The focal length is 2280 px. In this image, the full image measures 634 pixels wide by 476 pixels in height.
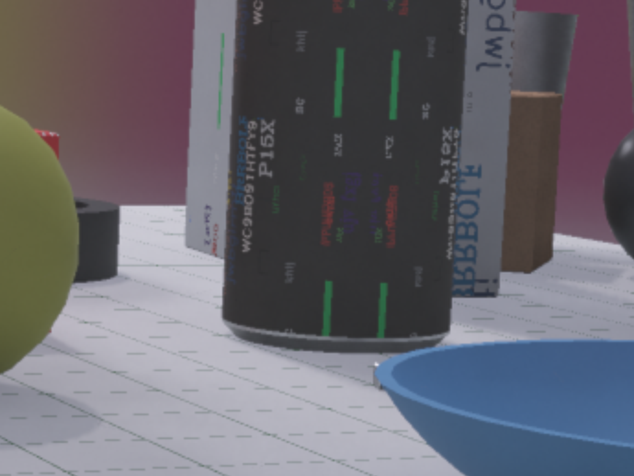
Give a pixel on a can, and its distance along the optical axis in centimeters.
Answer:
(346,129), 62.4 centimeters

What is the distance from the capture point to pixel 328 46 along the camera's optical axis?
622 mm

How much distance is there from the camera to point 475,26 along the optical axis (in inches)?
30.73

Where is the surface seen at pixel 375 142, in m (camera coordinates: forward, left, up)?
(0.625, -0.016, 0.026)

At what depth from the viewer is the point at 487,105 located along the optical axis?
0.785 metres

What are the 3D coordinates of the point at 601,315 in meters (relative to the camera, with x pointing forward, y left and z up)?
(0.759, -0.094, -0.025)

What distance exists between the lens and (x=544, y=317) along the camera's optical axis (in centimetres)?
74.6

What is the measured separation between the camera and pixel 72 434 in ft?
1.590

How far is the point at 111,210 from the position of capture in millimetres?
785

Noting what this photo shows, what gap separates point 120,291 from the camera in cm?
75.4

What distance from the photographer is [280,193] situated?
630mm
